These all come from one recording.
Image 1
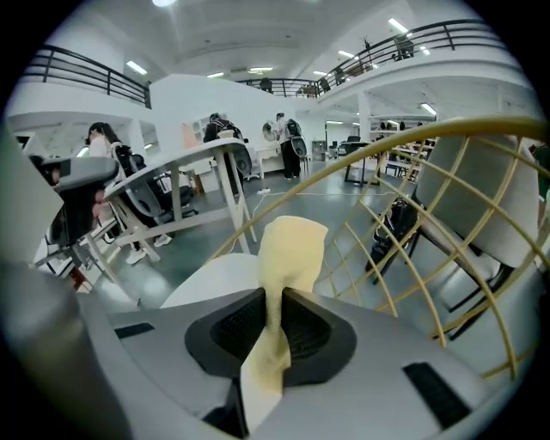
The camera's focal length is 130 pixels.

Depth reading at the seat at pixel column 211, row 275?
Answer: The camera is 26.5 cm from the seat at pixel column 211, row 275.
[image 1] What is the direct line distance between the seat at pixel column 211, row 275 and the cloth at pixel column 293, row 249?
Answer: The distance is about 24.5 cm.
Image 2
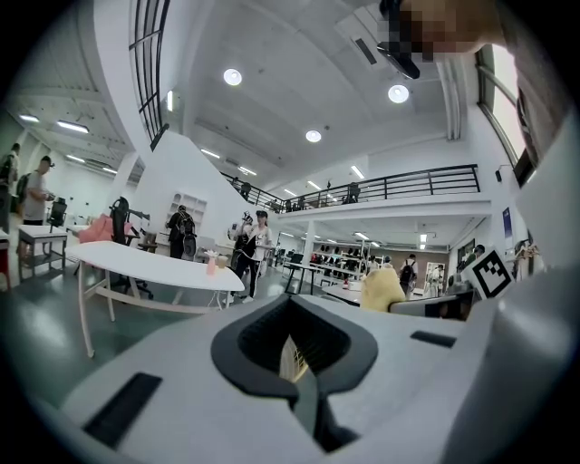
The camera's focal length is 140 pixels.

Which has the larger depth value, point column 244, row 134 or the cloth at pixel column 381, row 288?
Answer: Point column 244, row 134 is further away.
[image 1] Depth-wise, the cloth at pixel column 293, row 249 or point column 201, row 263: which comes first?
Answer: The cloth at pixel column 293, row 249, it seems.
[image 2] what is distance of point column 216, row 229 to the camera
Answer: The camera is 394.2 cm from point column 216, row 229.
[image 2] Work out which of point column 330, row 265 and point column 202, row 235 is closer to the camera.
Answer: Point column 202, row 235 is in front.
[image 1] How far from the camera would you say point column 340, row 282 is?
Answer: It's about 66.3 cm away.
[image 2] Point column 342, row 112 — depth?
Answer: Its depth is about 376.5 cm.
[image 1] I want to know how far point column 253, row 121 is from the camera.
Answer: Its depth is about 306.4 cm.
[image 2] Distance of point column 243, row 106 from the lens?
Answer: Point column 243, row 106 sits about 389.2 cm away.
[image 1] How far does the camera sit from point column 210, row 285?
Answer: The depth is 24.7 cm.
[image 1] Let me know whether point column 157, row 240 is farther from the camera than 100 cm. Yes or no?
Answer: Yes.
